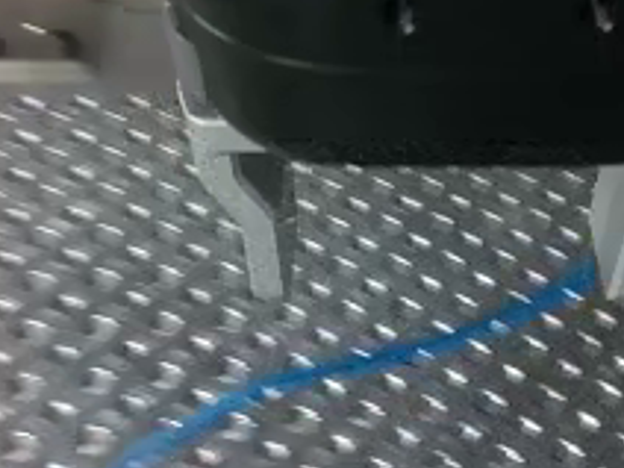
Q1. Report the depth value at point [369, 322]. Tell me briefly.
A1. The camera is 30 cm from point [369, 322].

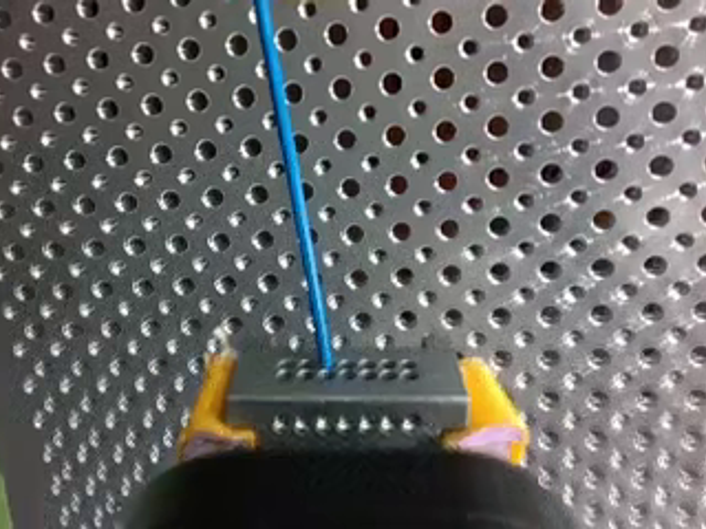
Q2. Report the depth value at the grey connector @ [349, 395]. Tell me briefly.
A2. The camera is 11 cm from the grey connector @ [349, 395].

